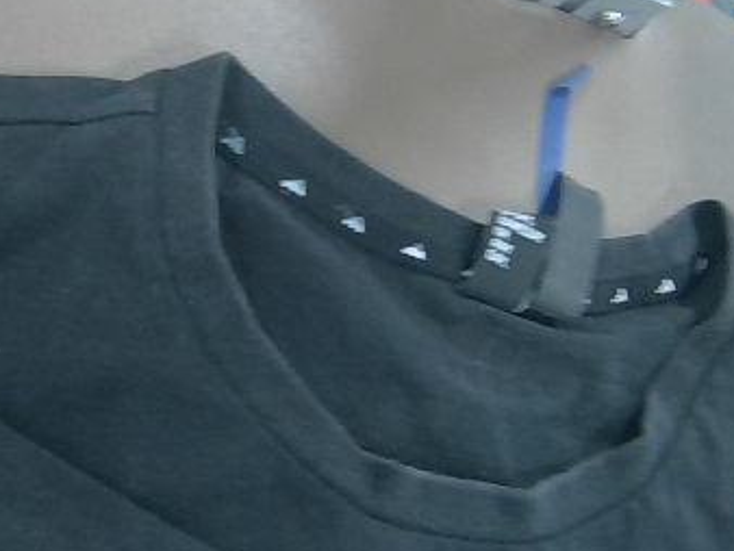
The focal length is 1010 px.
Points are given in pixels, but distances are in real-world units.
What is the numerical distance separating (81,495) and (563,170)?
0.189 metres

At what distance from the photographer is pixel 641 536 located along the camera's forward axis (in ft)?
1.014

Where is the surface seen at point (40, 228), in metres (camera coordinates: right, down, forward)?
(-0.081, -0.012, 0.248)

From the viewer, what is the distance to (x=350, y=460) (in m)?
0.269

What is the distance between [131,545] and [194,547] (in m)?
0.016

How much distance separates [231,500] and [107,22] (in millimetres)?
134

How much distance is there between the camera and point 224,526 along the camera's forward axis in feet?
0.821

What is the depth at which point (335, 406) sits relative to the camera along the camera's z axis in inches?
10.79

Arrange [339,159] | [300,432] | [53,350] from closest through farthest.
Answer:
[53,350], [300,432], [339,159]

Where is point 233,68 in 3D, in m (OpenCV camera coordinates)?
(-0.037, -0.058, 0.280)

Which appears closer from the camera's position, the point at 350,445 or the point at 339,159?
the point at 350,445

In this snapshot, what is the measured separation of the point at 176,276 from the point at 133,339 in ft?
0.064

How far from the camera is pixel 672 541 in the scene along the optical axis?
31.4cm

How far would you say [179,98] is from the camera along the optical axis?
0.266 m

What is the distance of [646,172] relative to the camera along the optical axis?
0.355 meters

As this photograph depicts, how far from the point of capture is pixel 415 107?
0.317 meters

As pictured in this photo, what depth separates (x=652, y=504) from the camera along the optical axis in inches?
12.35

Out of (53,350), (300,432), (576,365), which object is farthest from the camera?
(576,365)

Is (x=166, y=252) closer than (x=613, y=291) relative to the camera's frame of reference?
Yes

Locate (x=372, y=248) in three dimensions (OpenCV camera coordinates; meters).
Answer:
(0.001, -0.008, 0.293)

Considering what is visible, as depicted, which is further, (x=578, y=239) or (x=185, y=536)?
(x=578, y=239)

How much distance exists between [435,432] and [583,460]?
52 mm

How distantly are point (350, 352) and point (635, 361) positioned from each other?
101mm
